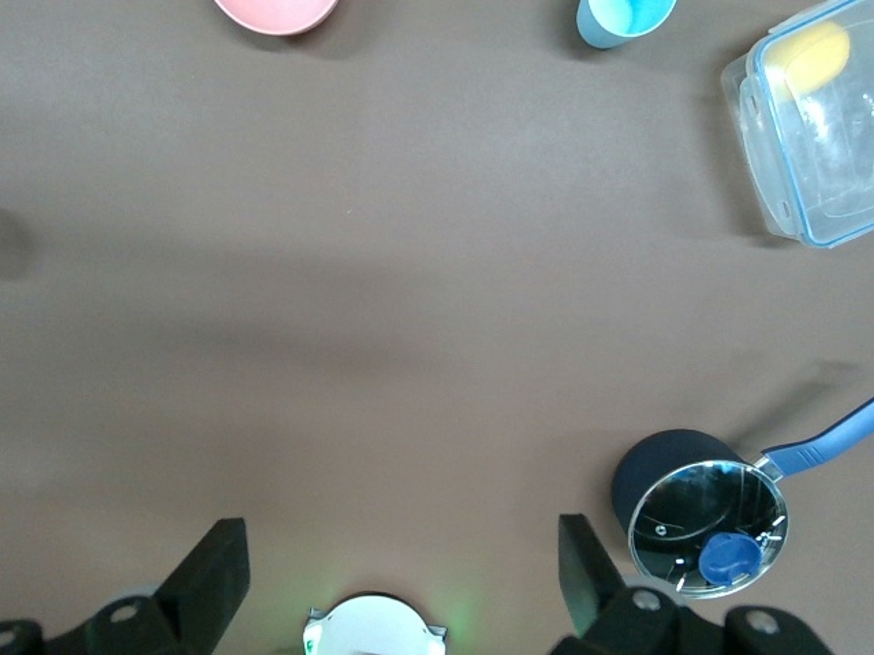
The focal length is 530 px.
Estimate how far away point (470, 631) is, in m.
0.717
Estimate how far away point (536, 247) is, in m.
0.576
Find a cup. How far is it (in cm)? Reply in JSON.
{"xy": [608, 23], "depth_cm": 51.2}
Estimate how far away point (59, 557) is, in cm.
69.9
